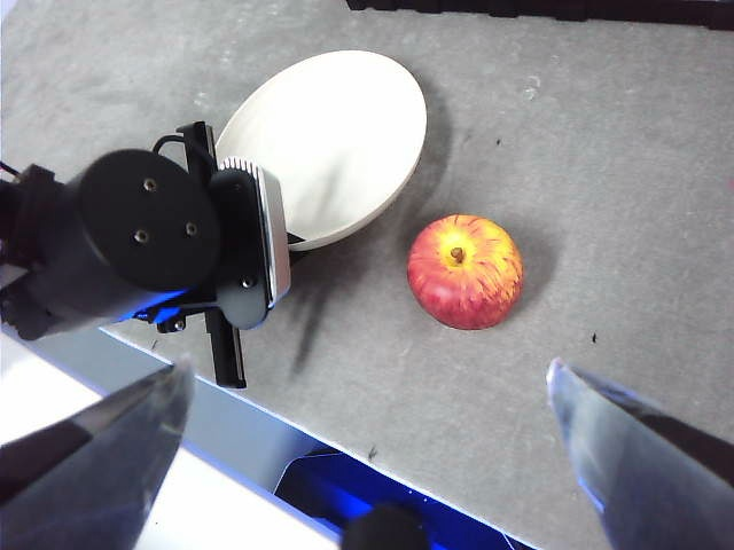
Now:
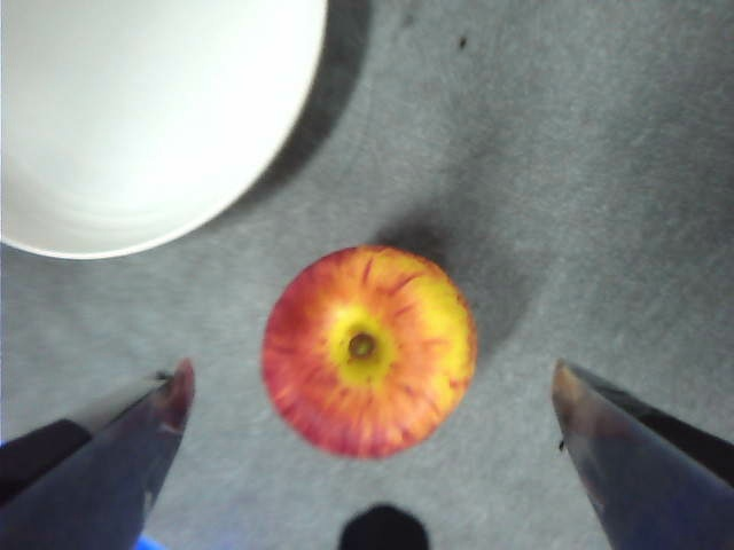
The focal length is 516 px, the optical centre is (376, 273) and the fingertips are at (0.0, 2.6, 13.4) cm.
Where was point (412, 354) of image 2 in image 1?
[481, 247]
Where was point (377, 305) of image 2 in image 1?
[463, 231]
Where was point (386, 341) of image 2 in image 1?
[469, 247]
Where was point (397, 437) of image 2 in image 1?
[479, 287]
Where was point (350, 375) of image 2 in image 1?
[452, 265]
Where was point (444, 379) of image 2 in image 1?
[499, 256]
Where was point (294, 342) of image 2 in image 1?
[423, 254]
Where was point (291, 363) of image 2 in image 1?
[422, 263]
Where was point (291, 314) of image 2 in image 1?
[420, 242]
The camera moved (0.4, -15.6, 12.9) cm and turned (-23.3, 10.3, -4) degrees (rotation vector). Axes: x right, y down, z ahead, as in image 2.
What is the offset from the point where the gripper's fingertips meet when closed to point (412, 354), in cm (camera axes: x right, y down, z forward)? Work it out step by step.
Match in image 1: (481, 247)
Lens distortion: small
With the camera's turn undone = (481, 247) rotated by (23.3, -10.3, 4) degrees = (401, 27)
Disparity in y = 27 - 354 = -327 px
Pixels from centre = 27 - 273 = -246 px
Depth = (focal length * move down - pixels from centre * move ahead) / disparity = (516 * (-15.6) - (-246) * 12.9) / (-327) = (-8049.6 - (-3173.4)) / (-327) = -4876.2 / (-327) = 14.9 cm
Right of the camera = (x - centre x) * depth / focal length = (412 - 376) * 14.9 / 516 = 1.0 cm
Down from the camera = (y - centre y) * depth / focal length = (354 - 273) * 14.9 / 516 = 2.3 cm
Offset = (right, down, depth) - fingertips = (1.0, 2.3, 14.9) - (0.0, 2.6, 13.4) = (1.0, -0.3, 1.5) cm
Between the fingers? no
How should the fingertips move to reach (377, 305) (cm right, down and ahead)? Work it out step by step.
Match in image 1: (463, 231)
Lens distortion: small
With the camera's turn undone = (463, 231) rotated by (23.3, -10.3, 4) degrees = (384, 5)
Disparity in y = 5 - 305 = -300 px
Pixels from centre = 5 - 273 = -268 px
Depth = (focal length * move down - pixels from centre * move ahead) / disparity = (516 * (-15.6) - (-268) * 12.9) / (-300) = (-8049.6 - (-3457.2)) / (-300) = -4592.4 / (-300) = 15.3 cm
Right of the camera = (x - centre x) * depth / focal length = (377 - 376) * 15.3 / 516 = 0.0 cm
Down from the camera = (y - centre y) * depth / focal length = (305 - 273) * 15.3 / 516 = 0.9 cm
Offset = (right, down, depth) - fingertips = (0.0, 0.9, 15.3) - (0.0, 2.6, 13.4) = (0.0, -1.7, 1.9) cm
Between the fingers? no
